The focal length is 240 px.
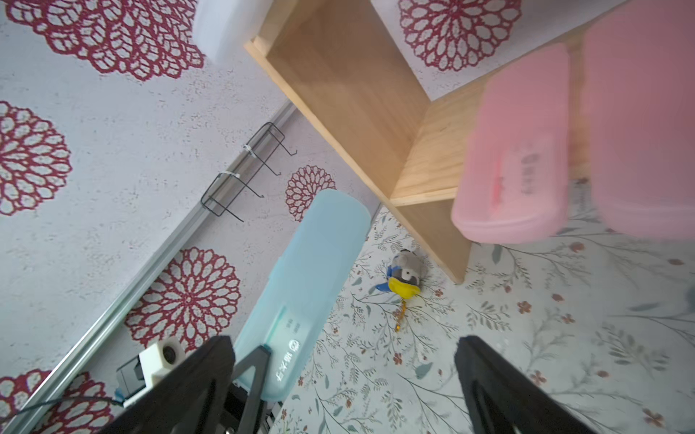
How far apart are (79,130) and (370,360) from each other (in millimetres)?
653

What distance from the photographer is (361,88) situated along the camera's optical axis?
30.8 centimetres

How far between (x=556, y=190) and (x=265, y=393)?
0.297 metres

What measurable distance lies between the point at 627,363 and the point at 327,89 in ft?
1.339

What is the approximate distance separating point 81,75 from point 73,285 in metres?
0.351

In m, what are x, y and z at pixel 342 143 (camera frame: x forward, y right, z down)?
(0.281, -0.002, -0.075)

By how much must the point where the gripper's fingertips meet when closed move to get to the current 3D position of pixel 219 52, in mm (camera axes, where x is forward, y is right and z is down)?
(75, -88, -155)

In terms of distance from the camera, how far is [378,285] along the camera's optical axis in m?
0.503

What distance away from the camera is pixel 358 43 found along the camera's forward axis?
0.311 meters

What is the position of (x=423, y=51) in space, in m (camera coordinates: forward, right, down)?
(0.511, 0.166, -0.315)

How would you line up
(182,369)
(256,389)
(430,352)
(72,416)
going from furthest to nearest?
(72,416), (430,352), (256,389), (182,369)

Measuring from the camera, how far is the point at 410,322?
43.9 cm

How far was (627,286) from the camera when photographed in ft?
0.909

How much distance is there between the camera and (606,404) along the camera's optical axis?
0.239 meters

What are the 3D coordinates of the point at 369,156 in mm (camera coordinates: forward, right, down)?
(306, 32, -66)

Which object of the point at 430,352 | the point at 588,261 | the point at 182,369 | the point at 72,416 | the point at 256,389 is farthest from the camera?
the point at 72,416

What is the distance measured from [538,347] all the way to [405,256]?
220 mm

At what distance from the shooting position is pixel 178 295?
1.687 feet

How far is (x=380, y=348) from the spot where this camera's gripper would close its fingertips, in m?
0.405

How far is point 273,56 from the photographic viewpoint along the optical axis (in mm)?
237

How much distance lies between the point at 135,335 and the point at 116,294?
0.084 meters

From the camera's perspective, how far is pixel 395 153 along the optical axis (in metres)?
0.335

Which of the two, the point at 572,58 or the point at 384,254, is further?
the point at 384,254

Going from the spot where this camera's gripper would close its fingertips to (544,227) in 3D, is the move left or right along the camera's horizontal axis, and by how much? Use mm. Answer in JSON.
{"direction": "right", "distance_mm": 130}

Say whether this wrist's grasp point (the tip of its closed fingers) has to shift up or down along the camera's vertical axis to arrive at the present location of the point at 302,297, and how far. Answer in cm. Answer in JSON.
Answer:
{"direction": "down", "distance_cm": 4.1}

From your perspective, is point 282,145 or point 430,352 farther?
point 282,145

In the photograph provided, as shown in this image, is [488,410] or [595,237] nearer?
[488,410]
